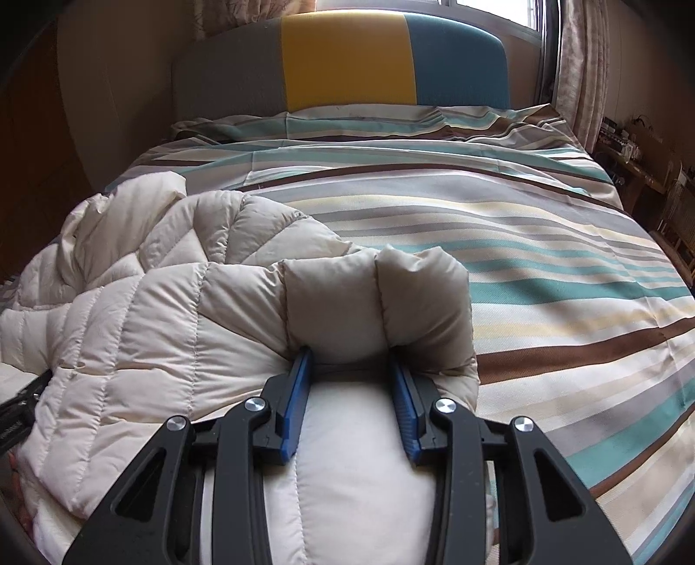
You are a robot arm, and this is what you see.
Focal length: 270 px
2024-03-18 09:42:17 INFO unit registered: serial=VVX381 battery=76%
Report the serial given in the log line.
The serial is VVX381.
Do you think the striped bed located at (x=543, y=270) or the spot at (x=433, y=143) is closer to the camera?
striped bed located at (x=543, y=270)
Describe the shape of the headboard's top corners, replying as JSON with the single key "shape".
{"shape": "rounded"}
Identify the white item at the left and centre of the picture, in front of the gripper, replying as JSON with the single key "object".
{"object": "quilted puffer jacket or similar padded item"}
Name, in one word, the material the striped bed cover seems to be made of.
Fabric
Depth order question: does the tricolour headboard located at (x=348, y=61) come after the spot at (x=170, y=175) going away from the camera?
Yes.
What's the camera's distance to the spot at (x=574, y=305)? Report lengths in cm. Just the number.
14.2
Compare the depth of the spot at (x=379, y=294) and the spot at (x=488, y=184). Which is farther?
spot at (x=488, y=184)
